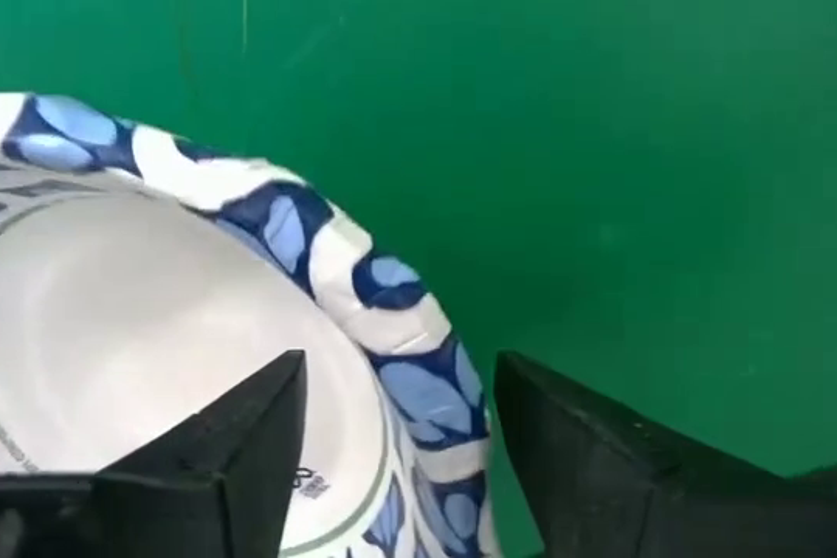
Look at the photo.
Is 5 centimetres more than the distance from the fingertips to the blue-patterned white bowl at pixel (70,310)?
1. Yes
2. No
2
